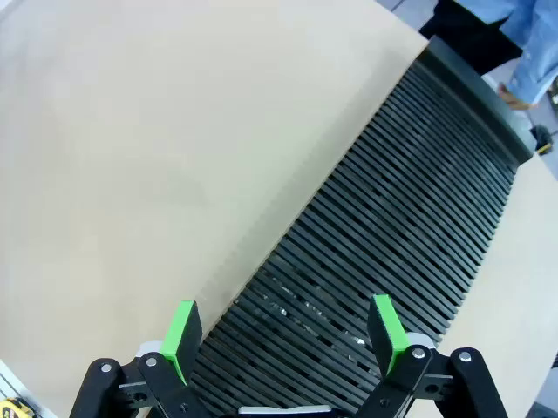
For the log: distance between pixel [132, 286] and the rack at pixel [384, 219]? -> 22.0 cm
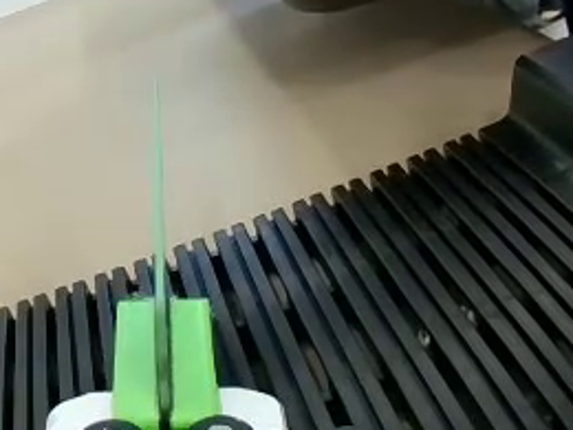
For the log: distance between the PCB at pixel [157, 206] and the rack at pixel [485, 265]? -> 16.9 cm
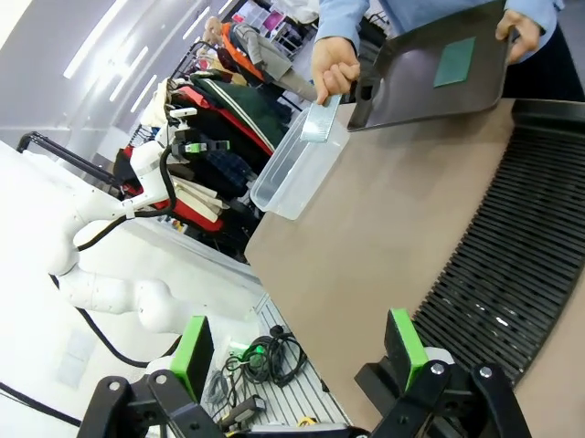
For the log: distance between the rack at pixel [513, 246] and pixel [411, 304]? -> 17.8 cm
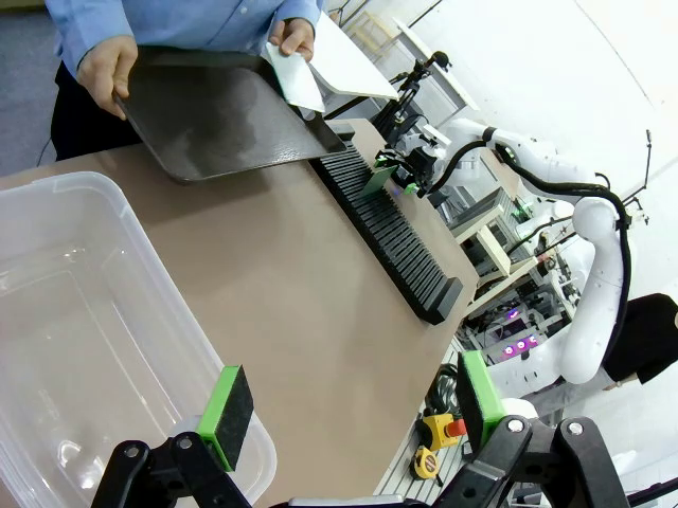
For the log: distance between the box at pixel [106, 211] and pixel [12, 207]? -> 9.8 cm
